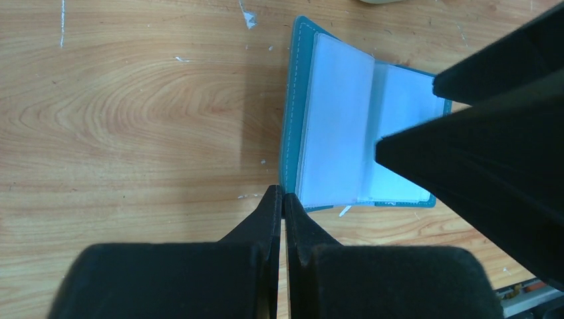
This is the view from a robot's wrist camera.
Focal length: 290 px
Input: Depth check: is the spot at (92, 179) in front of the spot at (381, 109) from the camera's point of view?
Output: yes
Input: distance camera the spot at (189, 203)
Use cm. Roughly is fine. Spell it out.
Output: seventeen centimetres
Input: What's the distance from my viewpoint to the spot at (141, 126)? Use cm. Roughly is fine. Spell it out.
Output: fifteen centimetres
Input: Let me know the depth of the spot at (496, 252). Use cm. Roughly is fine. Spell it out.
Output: twenty-eight centimetres
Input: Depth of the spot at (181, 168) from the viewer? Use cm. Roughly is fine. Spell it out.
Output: sixteen centimetres
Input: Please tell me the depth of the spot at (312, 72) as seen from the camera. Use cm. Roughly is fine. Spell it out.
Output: fifteen centimetres
